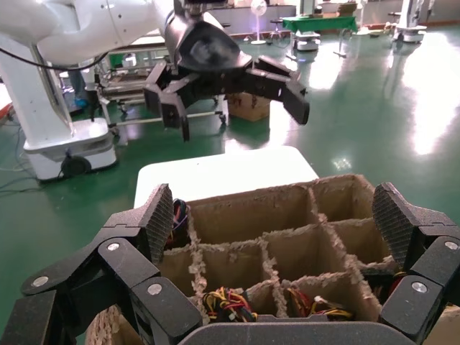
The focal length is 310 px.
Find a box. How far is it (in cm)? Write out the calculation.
Location: (247, 106)
Endpoints: (227, 101), (268, 112)
Span in the image = √((268 − 227)² + (112 − 101)²) = 42 px
Real span ≈ 47.7 cm
Depth = focal length × real span / span in the image = 310 × 47.7 / 42 = 352.1 cm
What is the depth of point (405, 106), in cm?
356.4
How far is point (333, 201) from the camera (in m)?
0.524
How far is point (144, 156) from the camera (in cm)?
274.5
